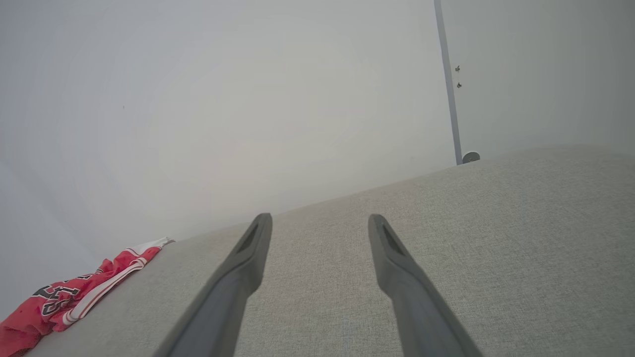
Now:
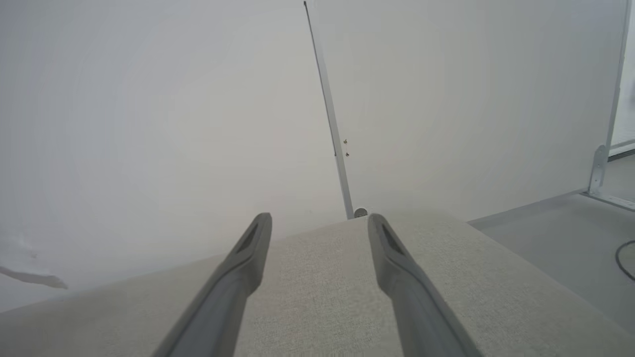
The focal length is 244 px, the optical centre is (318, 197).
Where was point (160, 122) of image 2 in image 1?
[256, 73]
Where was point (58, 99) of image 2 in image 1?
[167, 63]
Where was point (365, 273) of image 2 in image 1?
[516, 221]
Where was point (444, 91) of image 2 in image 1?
out of view
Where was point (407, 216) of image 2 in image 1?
[556, 153]
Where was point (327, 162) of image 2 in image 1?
[435, 97]
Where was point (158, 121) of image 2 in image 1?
[254, 71]
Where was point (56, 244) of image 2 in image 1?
[182, 197]
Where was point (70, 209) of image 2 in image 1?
[190, 166]
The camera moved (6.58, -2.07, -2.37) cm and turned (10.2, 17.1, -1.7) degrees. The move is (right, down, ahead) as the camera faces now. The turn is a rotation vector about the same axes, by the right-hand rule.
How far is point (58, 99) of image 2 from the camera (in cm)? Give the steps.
In image 1: (167, 63)
Lens distortion: too large to triangulate
Depth ≈ 51.0 cm
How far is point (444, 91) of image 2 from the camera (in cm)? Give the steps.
In image 1: out of view, so can't triangulate
Depth ≈ 68.2 cm
